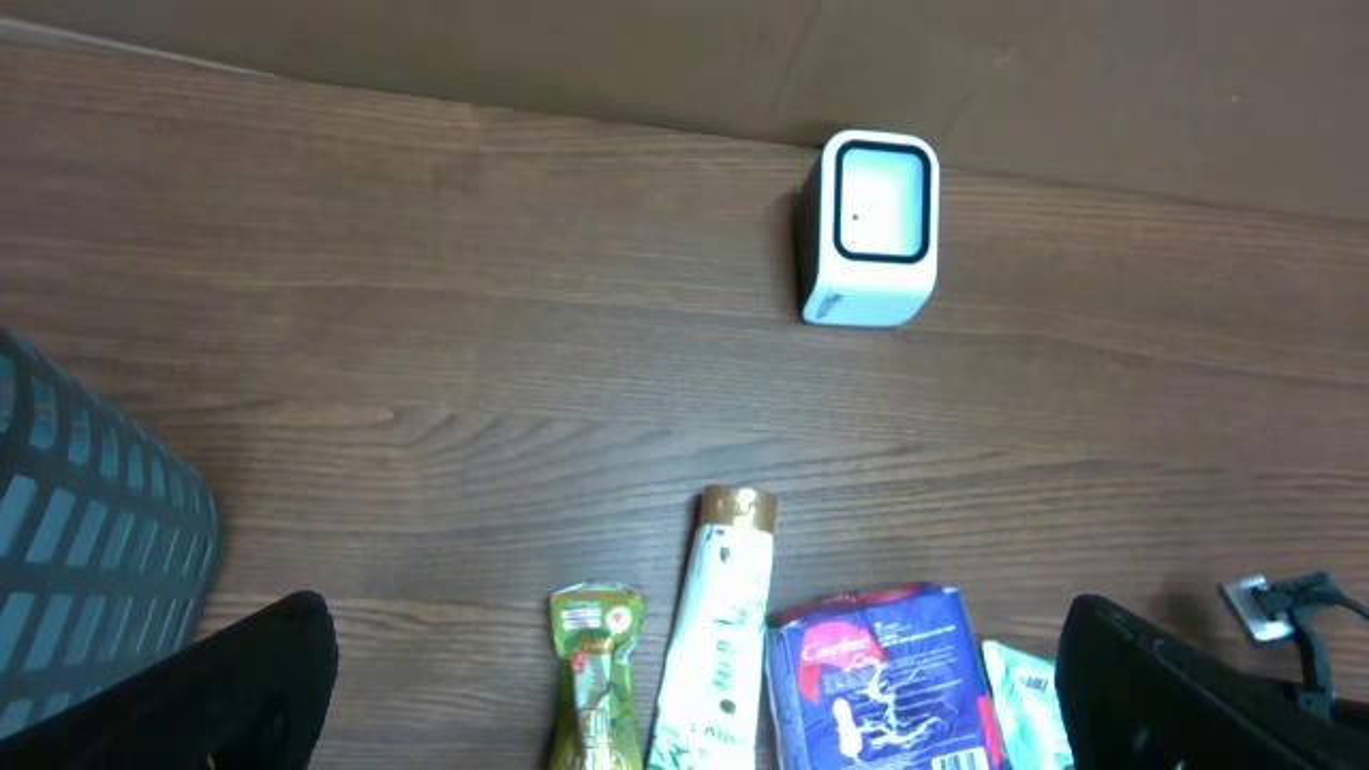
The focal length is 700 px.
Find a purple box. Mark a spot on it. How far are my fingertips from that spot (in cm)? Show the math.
Where the fingertips would meet: at (681, 633), depth ~ 9.5 cm
Purple box: at (882, 704), depth ~ 39.8 cm
Forward = object depth - fingertip depth = 39.8 - 9.5 = 30.3 cm
Right of the fingertips ~ 11.3 cm
Down from the fingertips ~ 14.9 cm
Total distance = sqrt(forward**2 + right**2 + down**2) = sqrt(30.3**2 + 11.3**2 + 14.9**2) = 35.6 cm
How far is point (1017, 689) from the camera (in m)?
0.446
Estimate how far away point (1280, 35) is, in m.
0.470
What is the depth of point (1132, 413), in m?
0.562
